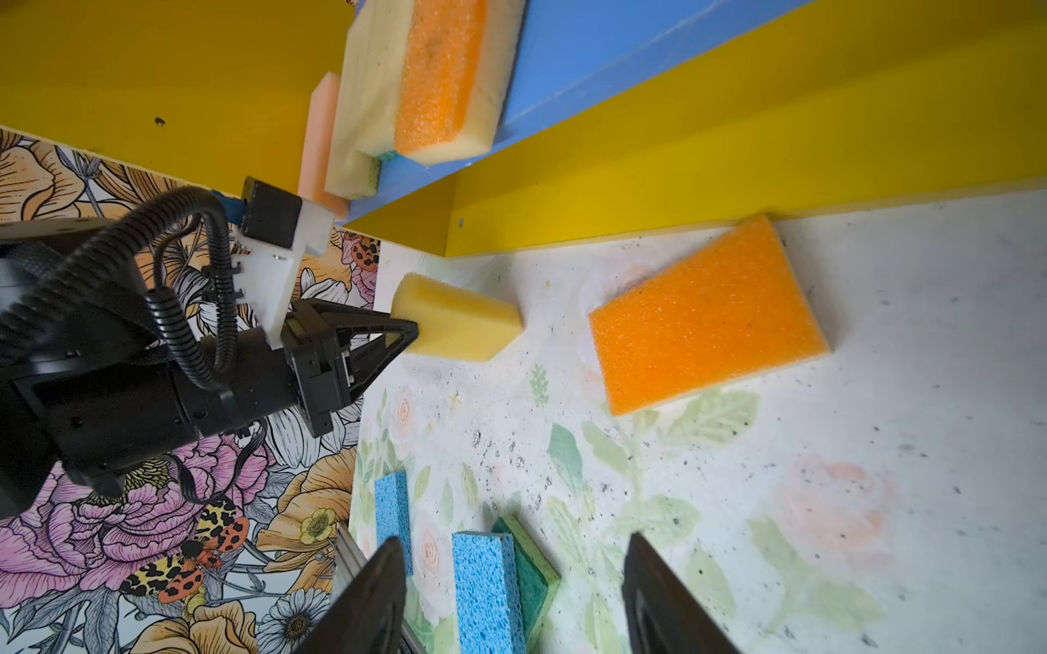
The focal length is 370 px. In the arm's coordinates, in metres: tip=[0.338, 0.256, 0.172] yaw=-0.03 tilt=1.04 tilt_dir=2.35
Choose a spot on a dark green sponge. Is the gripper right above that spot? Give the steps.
Dark green sponge: at (536, 575)
Going straight down, the gripper lands at: (744, 482)
Gap right in the image ≈ -0.144 m
Gap up in the image ≈ -0.079 m
Image right, in the arm's axes = (cos(yaw), sin(yaw)) = (cos(-0.03), sin(-0.03)) = (1.000, -0.030)
Image up, in the arm's axes = (-sin(yaw), cos(yaw)) = (0.030, 1.000)
Move = gap right × image right + gap up × image up = -0.144 × (1.000, -0.030) + (-0.079) × (0.030, 1.000) = (-0.146, -0.075) m
Target = tip + move = (0.338, 0.256) + (-0.146, -0.075) = (0.192, 0.181) m
Length of the move = √((-0.146)² + (-0.075)²) = 0.164 m
Lined up (within 0.02 m)? 0.164 ≥ 0.02, so no
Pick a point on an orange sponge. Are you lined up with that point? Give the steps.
Orange sponge: at (717, 321)
Going straight down, the gripper lands at: (744, 482)
Gap right in the image ≈ 0.003 m
Gap up in the image ≈ 0.078 m
Image right, in the arm's axes = (cos(yaw), sin(yaw)) = (cos(-0.03), sin(-0.03)) = (1.000, -0.030)
Image up, in the arm's axes = (-sin(yaw), cos(yaw)) = (0.030, 1.000)
Move = gap right × image right + gap up × image up = 0.003 × (1.000, -0.030) + 0.078 × (0.030, 1.000) = (0.005, 0.078) m
Target = tip + move = (0.338, 0.256) + (0.005, 0.078) = (0.343, 0.334) m
Length of the move = √(0.005² + 0.078²) = 0.078 m
Lined up (within 0.02 m)? 0.078 ≥ 0.02, so no
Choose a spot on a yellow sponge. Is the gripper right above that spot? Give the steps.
Yellow sponge: at (467, 323)
Going straight down, the gripper lands at: (744, 482)
Gap right in the image ≈ -0.188 m
Gap up in the image ≈ 0.106 m
Image right, in the arm's axes = (cos(yaw), sin(yaw)) = (cos(-0.03), sin(-0.03)) = (1.000, -0.030)
Image up, in the arm's axes = (-sin(yaw), cos(yaw)) = (0.030, 1.000)
Move = gap right × image right + gap up × image up = -0.188 × (1.000, -0.030) + 0.106 × (0.030, 1.000) = (-0.185, 0.112) m
Target = tip + move = (0.338, 0.256) + (-0.185, 0.112) = (0.153, 0.368) m
Length of the move = √((-0.185)² + 0.112²) = 0.216 m
Lined up (within 0.02 m)? 0.216 ≥ 0.02, so no
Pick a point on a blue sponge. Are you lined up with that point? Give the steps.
Blue sponge: at (485, 552)
Going straight down, the gripper lands at: (744, 482)
Gap right in the image ≈ -0.186 m
Gap up in the image ≈ -0.072 m
Image right, in the arm's axes = (cos(yaw), sin(yaw)) = (cos(-0.03), sin(-0.03)) = (1.000, -0.030)
Image up, in the arm's axes = (-sin(yaw), cos(yaw)) = (0.030, 1.000)
Move = gap right × image right + gap up × image up = -0.186 × (1.000, -0.030) + (-0.072) × (0.030, 1.000) = (-0.188, -0.066) m
Target = tip + move = (0.338, 0.256) + (-0.188, -0.066) = (0.150, 0.190) m
Length of the move = √((-0.188)² + (-0.066)²) = 0.199 m
Lined up (within 0.02 m)? 0.199 ≥ 0.02, so no
